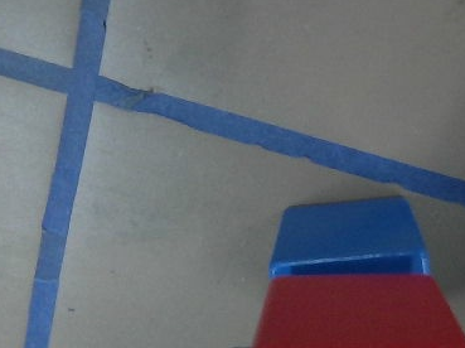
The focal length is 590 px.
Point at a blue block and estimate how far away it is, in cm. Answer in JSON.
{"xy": [363, 236], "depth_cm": 19.2}
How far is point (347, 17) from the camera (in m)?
0.206
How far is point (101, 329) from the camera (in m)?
0.246
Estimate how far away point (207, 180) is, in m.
0.225
